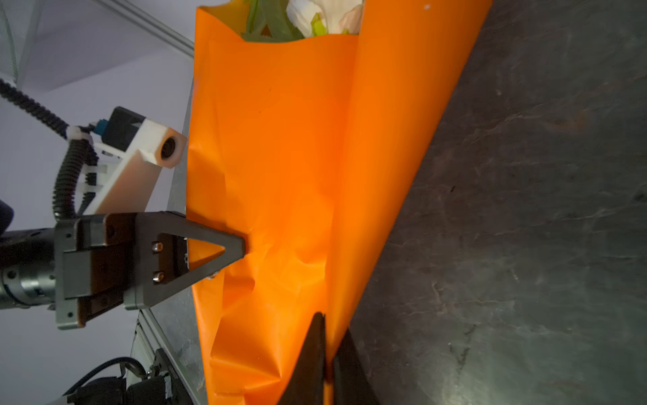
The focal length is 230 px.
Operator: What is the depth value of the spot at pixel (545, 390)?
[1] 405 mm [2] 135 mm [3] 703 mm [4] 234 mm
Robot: 2
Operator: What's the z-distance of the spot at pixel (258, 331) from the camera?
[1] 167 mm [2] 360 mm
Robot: 1
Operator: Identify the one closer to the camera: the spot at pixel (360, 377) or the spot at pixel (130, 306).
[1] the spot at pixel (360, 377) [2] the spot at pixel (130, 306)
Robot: 1
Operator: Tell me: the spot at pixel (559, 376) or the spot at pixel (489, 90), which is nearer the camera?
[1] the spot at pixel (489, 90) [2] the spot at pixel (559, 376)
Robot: 2
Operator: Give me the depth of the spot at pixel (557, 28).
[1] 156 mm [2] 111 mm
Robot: 1
